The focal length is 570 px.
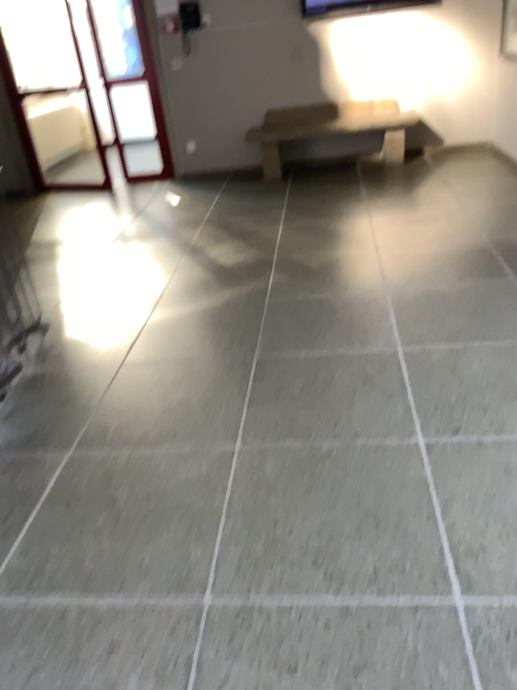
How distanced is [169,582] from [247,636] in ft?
1.01

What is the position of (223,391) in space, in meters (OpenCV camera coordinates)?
(-0.16, 0.22, 2.59)

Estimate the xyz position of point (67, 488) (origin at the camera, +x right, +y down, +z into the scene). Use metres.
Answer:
(-0.72, 0.54, 2.14)

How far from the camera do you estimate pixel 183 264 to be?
13.5ft

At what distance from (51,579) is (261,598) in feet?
2.19

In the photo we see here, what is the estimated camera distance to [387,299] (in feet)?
10.5

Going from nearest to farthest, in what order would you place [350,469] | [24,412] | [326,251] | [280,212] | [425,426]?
[350,469], [425,426], [24,412], [326,251], [280,212]

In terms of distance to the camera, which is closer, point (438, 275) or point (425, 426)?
point (425, 426)

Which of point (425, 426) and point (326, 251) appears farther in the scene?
point (326, 251)

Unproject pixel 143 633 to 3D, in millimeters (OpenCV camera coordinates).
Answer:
(-321, 797, 1572)

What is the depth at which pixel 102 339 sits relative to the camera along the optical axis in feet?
10.5

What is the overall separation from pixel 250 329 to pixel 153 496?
126cm

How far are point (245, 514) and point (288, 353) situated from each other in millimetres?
1063

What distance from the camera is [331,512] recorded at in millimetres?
1876

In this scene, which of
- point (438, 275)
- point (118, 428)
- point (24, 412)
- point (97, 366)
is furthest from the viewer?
point (438, 275)

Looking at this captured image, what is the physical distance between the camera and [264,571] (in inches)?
67.0

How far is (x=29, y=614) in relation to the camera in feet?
5.47

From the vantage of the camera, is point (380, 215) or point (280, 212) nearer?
point (380, 215)

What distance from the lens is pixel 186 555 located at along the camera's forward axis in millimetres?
1791

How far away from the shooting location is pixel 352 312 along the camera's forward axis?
123 inches

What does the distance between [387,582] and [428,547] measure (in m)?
0.18

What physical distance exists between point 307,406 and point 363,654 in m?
1.10

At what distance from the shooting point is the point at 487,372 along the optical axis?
2473 mm
